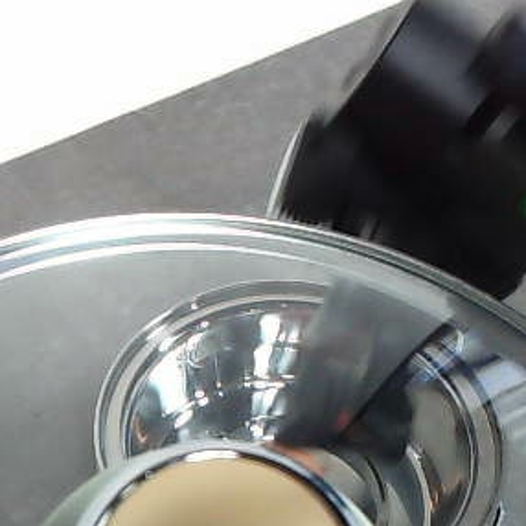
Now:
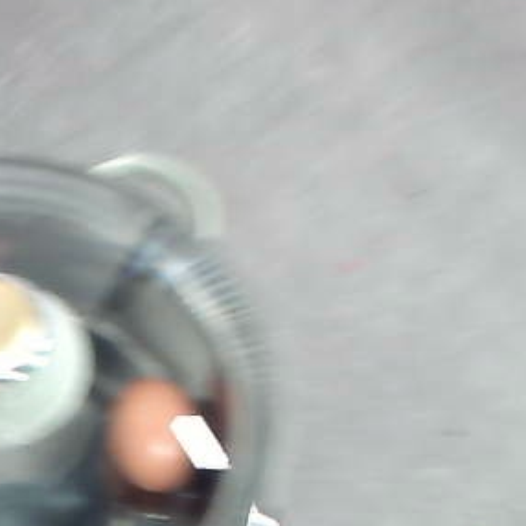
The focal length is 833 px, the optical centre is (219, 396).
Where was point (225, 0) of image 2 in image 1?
hidden
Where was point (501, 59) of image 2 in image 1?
out of view
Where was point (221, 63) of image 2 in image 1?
hidden
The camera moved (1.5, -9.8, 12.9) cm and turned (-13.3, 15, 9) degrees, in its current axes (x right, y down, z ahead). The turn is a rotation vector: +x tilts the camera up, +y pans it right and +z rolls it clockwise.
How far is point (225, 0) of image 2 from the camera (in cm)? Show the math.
Same point in image 1: hidden, so can't triangulate
Depth: about 65.4 cm
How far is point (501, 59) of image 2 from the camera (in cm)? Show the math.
Same point in image 1: out of view, so can't triangulate
Depth: about 67.4 cm
